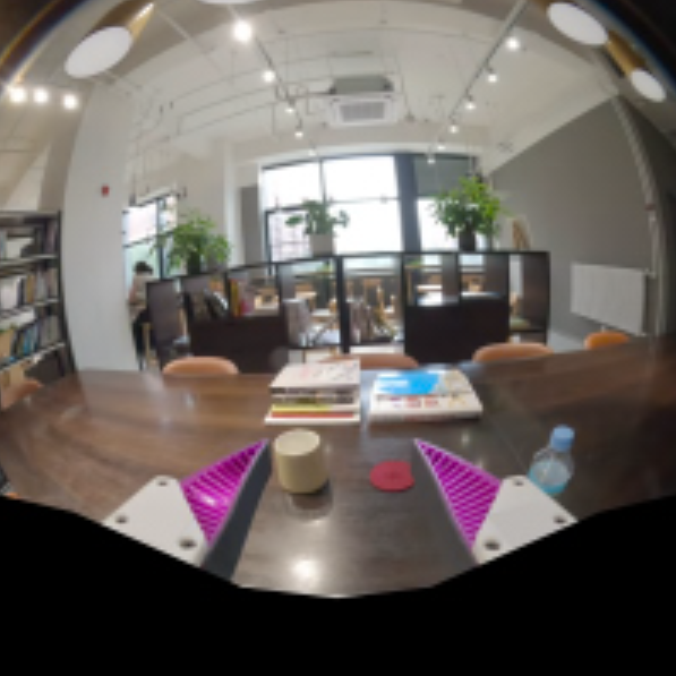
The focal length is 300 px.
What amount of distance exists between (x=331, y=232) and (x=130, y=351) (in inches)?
102.41

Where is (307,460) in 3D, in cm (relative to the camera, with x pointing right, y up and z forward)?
(-5.0, -20.0, 45.6)

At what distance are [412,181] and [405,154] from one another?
2.190 ft

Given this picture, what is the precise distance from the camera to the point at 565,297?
3364mm

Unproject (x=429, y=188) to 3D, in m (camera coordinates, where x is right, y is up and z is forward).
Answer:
(1.986, 3.209, 5.616)

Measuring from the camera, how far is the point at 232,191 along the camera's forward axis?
5391mm

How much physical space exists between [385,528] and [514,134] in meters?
5.92

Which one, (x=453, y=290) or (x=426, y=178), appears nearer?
(x=453, y=290)

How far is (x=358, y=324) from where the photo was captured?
6.289 feet

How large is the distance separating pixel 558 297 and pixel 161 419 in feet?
15.93

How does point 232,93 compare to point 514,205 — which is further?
point 514,205

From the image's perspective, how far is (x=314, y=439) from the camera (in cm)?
50.6

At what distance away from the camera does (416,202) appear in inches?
224.24

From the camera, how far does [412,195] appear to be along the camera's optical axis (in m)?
5.66

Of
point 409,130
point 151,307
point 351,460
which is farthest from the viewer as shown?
point 409,130

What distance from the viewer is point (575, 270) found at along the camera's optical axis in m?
2.96

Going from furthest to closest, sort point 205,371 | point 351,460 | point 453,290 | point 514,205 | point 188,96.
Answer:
point 514,205 > point 188,96 > point 453,290 > point 205,371 > point 351,460

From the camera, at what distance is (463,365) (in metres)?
1.01

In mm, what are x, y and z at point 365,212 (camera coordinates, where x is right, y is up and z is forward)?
(574, 2637, 5847)

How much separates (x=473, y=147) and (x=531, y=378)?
6173 millimetres

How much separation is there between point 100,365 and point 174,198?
175.67 inches

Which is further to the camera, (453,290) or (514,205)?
(514,205)

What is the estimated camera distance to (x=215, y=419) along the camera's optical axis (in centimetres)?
75.5
